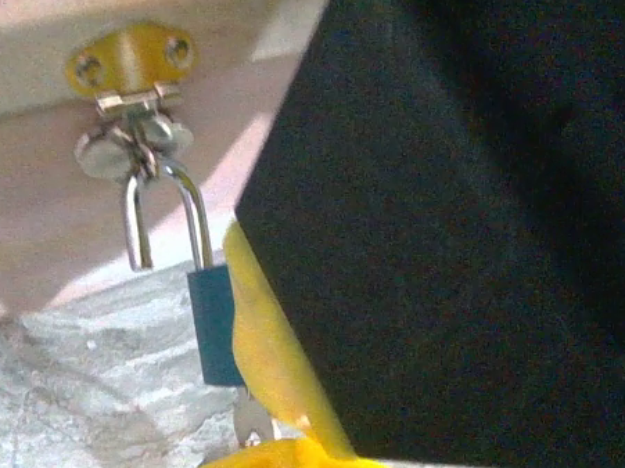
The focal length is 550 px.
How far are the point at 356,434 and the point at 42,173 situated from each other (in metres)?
0.073

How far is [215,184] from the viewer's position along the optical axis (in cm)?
12.8

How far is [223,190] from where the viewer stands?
0.133m

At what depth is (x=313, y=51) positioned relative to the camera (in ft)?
0.207

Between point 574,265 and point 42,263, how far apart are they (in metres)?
0.110

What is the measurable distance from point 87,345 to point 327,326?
0.097 meters

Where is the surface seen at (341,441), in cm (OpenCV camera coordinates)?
(0.4, 2.5, 6.5)

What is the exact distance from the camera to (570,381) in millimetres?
47

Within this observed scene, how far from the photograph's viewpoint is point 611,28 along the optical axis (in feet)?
0.159

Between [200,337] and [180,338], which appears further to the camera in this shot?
[180,338]

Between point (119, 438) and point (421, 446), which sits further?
point (119, 438)

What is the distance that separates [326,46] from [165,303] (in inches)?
4.18

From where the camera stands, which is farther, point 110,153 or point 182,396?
point 182,396

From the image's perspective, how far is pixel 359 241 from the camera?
6.0cm

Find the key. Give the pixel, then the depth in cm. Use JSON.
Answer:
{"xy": [250, 421], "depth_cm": 13.4}

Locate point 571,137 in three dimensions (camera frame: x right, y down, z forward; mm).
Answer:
(24, -9, 52)

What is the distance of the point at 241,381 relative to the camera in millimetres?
104

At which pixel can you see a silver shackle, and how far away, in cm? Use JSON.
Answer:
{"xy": [161, 218], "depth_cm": 13.2}

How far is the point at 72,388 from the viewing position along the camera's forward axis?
130 millimetres

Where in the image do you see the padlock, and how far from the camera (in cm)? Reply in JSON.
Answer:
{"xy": [212, 328], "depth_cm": 10.8}
